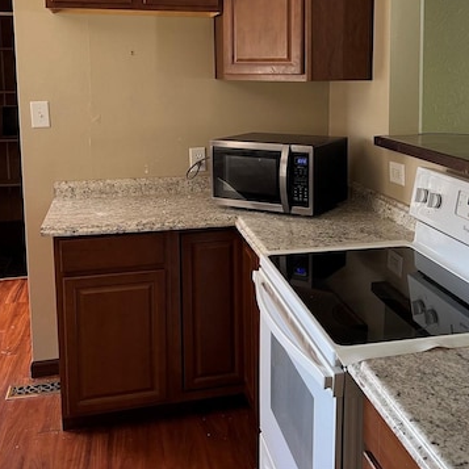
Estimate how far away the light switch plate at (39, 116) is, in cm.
277.1
